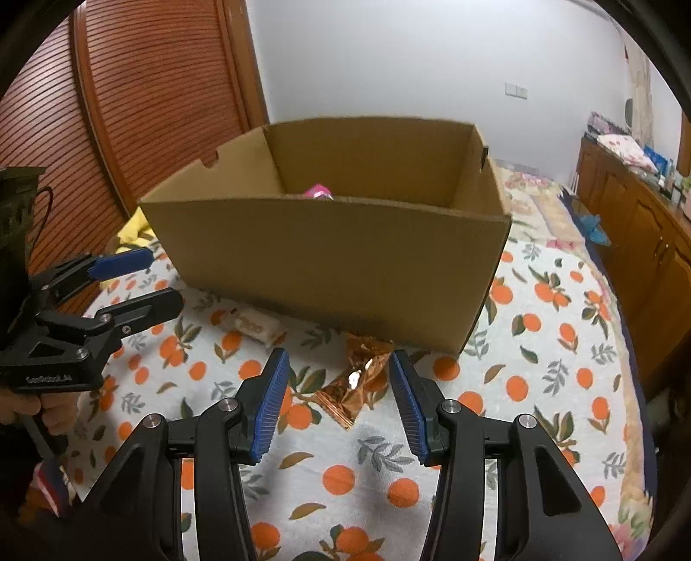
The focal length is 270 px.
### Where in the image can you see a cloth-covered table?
column 540, row 345

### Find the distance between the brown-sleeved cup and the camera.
The camera can't see the brown-sleeved cup from here.

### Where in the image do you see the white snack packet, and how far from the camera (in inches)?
column 255, row 325, 8.5 inches

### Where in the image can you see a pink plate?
I'd need a view that shows the pink plate, and this one doesn't.

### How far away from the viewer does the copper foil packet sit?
Roughly 6.7 inches.

